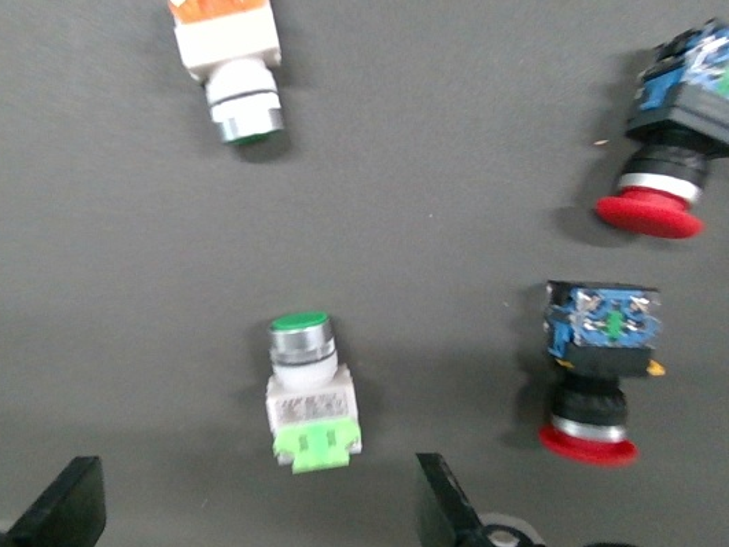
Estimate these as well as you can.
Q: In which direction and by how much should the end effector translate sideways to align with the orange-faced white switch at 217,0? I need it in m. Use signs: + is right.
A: -0.018
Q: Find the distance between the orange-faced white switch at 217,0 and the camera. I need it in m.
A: 0.194
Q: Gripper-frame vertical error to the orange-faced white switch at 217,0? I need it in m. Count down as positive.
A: -0.165
